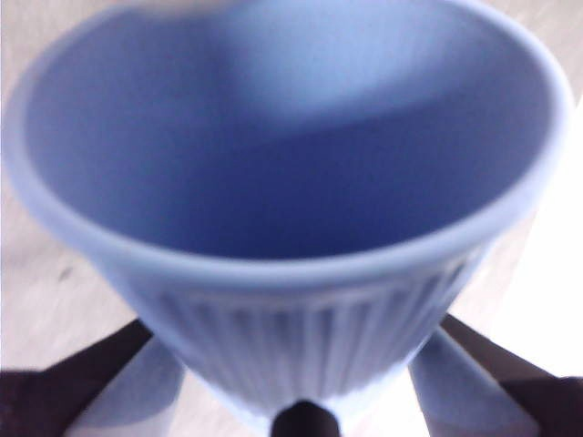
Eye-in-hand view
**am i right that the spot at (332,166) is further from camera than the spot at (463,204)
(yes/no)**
yes

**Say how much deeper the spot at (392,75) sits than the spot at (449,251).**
roughly 0.039 metres

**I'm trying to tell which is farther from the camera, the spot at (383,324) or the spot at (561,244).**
the spot at (561,244)

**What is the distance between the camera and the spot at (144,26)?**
roughly 0.083 metres

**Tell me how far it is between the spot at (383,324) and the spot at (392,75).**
roughly 0.057 metres

